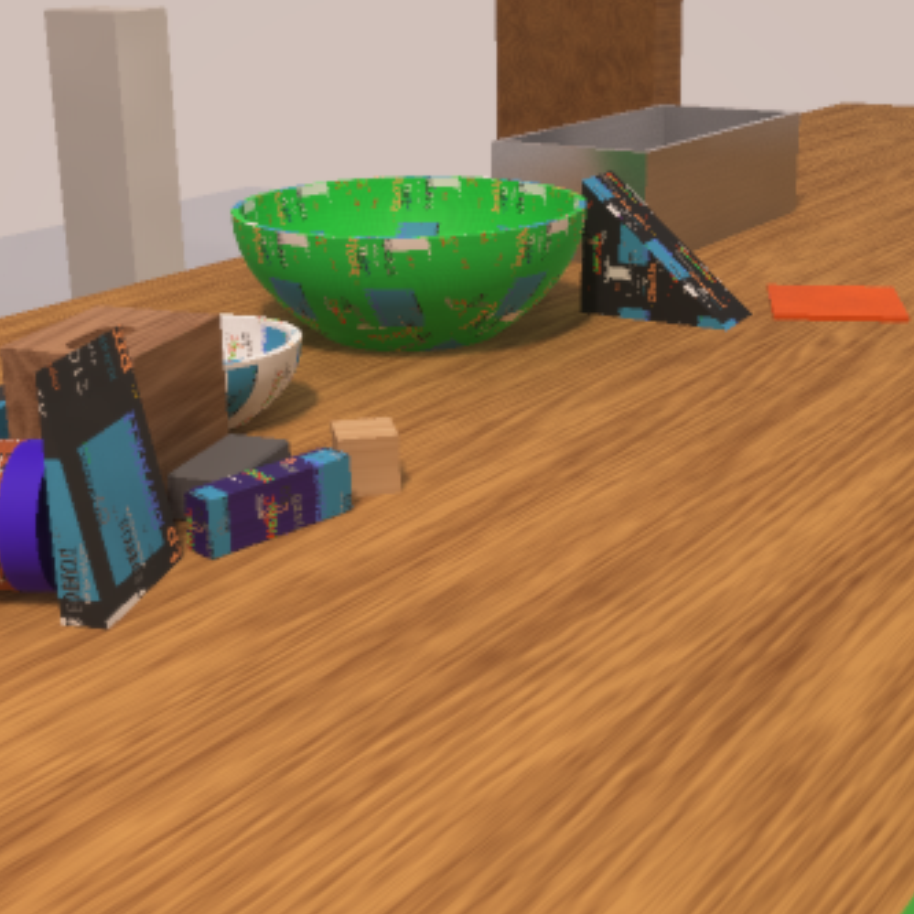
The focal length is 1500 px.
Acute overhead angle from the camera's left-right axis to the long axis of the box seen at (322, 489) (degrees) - 44 deg
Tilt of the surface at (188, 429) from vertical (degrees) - 0 deg
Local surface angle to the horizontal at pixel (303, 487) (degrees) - 89 deg
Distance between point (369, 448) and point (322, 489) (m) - 0.036 meters
